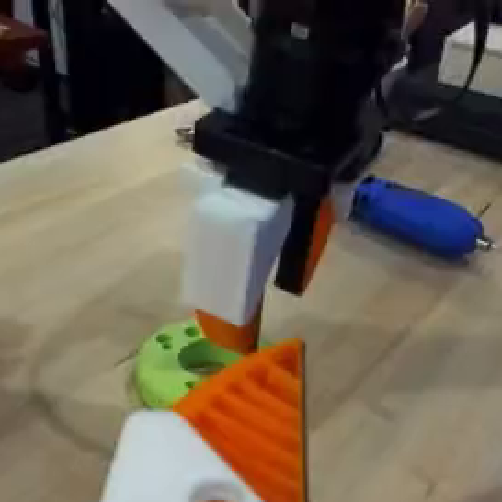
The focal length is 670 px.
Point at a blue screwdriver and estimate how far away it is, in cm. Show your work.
Position in the image: (405, 212)
Endpoints: (414, 246), (434, 195)
Apparent size = √((434 − 414)² + (246 − 195)²) = 55 px
True size ≈ 4.7 cm
Distance = focal length × true size / apparent size = 670 × 4.7 / 55 = 57.3 cm
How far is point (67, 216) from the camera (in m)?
0.600
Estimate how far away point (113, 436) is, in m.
0.388
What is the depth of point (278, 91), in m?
0.281
